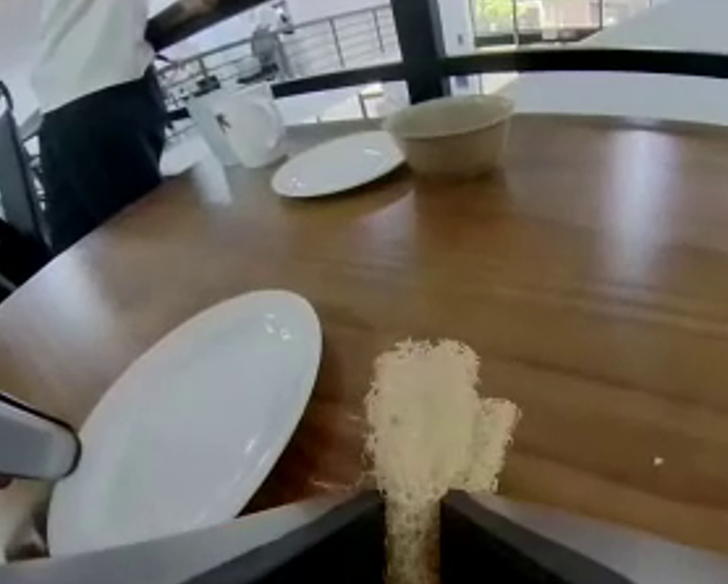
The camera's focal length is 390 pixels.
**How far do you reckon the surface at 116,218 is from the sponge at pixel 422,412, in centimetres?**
Straight line: 58.0 centimetres.

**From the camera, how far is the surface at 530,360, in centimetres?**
16.7 centimetres or so.

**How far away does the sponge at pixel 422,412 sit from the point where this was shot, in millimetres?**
The camera is 109 millimetres from the sponge at pixel 422,412.

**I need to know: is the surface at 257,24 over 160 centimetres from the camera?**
yes

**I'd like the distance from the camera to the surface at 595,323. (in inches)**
That's 6.7 inches.

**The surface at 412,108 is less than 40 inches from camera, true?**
yes

